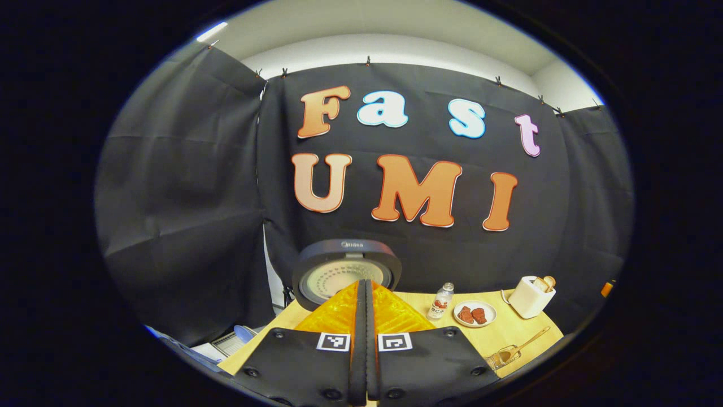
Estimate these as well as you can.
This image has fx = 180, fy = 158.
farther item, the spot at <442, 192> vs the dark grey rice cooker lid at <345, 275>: The spot at <442, 192>
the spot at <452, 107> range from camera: 67 cm
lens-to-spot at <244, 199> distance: 80 cm
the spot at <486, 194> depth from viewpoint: 67 cm
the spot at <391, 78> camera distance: 71 cm
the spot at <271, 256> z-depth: 96 cm
